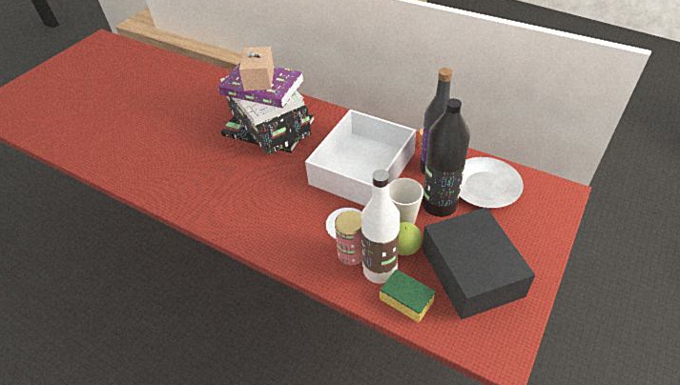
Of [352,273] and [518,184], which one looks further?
[518,184]

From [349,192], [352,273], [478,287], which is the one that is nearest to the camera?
[478,287]

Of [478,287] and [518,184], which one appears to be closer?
[478,287]

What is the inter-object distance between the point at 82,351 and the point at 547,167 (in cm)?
168.5

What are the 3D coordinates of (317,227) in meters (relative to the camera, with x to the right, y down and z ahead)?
(-0.056, 0.085, 1.178)

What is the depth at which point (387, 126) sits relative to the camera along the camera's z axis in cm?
131.3

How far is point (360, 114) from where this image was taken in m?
1.337

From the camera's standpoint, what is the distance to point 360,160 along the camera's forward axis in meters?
1.324

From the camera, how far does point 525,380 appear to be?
2.949ft

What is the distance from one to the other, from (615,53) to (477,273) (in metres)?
0.712

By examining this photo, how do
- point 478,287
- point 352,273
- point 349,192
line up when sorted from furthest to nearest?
point 349,192
point 352,273
point 478,287

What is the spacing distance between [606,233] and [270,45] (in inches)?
59.03

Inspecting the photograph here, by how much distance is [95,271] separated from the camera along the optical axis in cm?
190.6

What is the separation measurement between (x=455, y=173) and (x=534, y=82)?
51.3 centimetres

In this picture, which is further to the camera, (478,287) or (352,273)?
(352,273)

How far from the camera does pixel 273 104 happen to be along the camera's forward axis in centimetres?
128.1

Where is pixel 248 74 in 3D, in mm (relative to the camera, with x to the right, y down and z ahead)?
(-237, -305, 1255)

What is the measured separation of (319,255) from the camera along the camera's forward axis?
1.120m

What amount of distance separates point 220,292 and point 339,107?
32.82 inches

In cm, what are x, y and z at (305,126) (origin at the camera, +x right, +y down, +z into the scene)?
(-9.6, -18.5, 135.1)

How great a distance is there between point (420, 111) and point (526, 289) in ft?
2.776

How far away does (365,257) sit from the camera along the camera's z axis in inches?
40.03

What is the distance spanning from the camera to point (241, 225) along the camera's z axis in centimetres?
119.6
